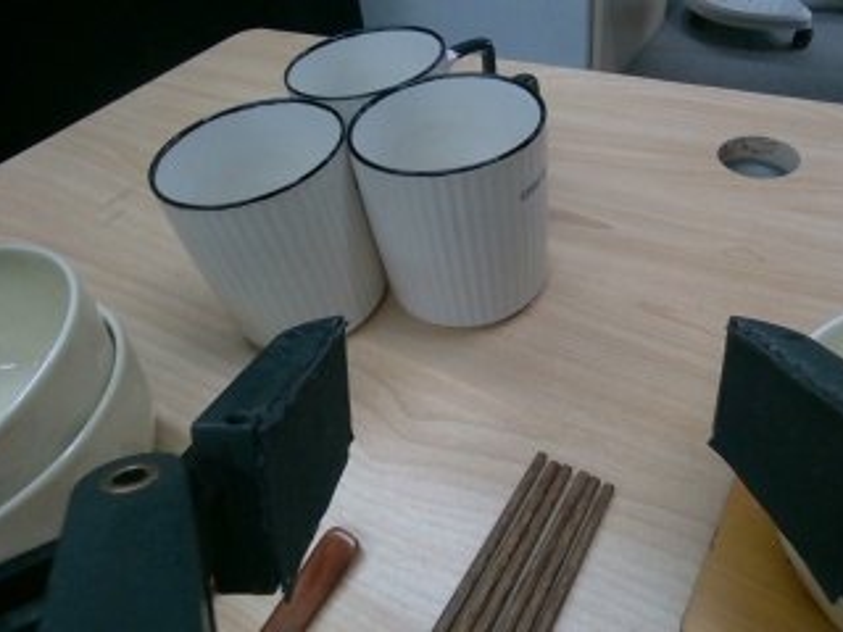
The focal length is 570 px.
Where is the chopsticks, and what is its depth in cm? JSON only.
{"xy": [525, 554], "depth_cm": 20.9}
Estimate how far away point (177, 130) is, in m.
0.479
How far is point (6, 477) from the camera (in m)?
0.173
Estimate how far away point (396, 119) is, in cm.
27.5
